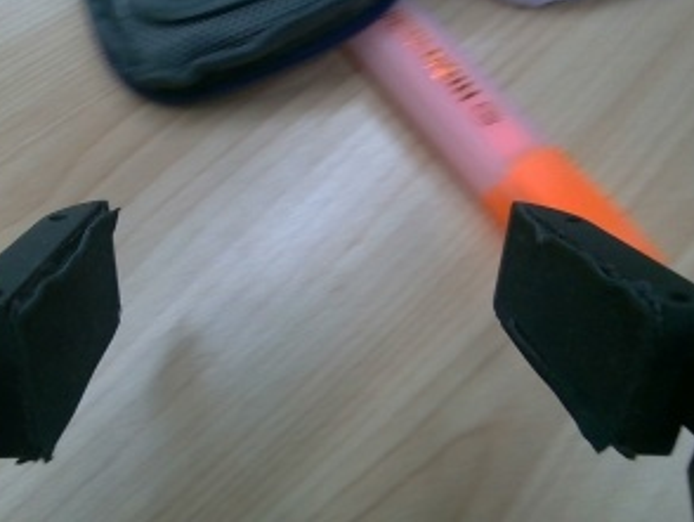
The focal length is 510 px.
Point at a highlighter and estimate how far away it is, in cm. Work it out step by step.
Pixel: (485, 133)
Edge pixels: (466, 188), (528, 126)
Span in the image = sqrt((528 - 466)^2 + (188 - 126)^2) = 88 px
Actual span: about 2.3 cm
Depth = focal length * actual span / span in the image = 510 * 2.3 / 88 = 13.3 cm
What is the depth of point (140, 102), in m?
0.158
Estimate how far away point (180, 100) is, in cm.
15.5
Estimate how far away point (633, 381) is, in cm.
7.0
